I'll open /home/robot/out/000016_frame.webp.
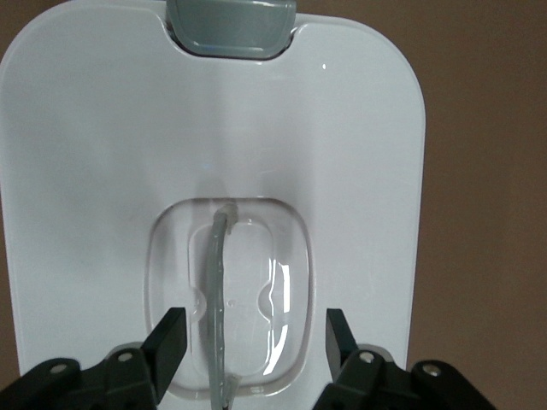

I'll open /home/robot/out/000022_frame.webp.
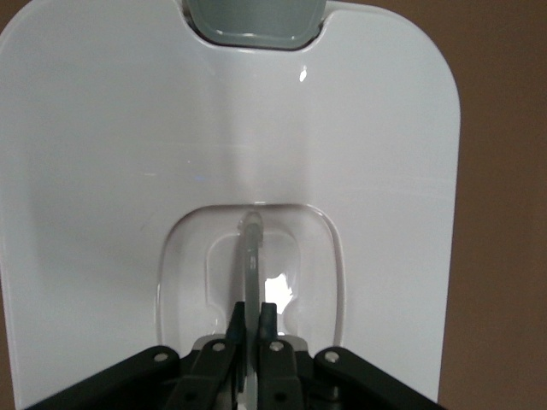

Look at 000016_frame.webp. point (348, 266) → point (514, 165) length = 308 mm
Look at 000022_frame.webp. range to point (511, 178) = 368 mm
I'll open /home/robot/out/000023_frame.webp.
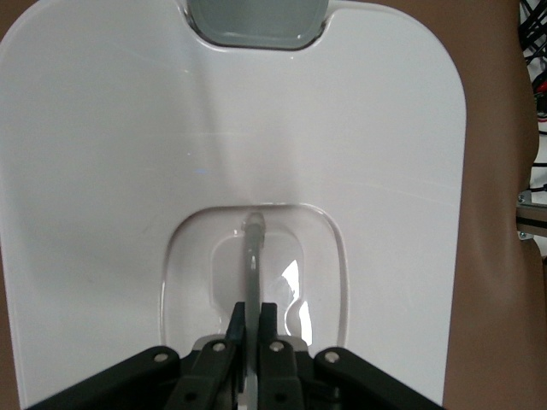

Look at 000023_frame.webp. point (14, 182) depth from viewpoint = 145 mm
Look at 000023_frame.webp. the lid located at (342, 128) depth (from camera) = 165 mm
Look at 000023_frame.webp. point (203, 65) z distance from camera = 148 mm
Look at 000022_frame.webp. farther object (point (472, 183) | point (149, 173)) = point (472, 183)
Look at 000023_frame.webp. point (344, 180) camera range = 170 mm
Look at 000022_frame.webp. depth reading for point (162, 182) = 157 mm
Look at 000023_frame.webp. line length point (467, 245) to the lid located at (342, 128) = 467 mm
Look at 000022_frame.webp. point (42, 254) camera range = 158 mm
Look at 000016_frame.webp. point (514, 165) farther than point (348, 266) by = 180 mm
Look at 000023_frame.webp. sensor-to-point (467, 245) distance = 530 mm
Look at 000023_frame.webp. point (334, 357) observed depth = 110 mm
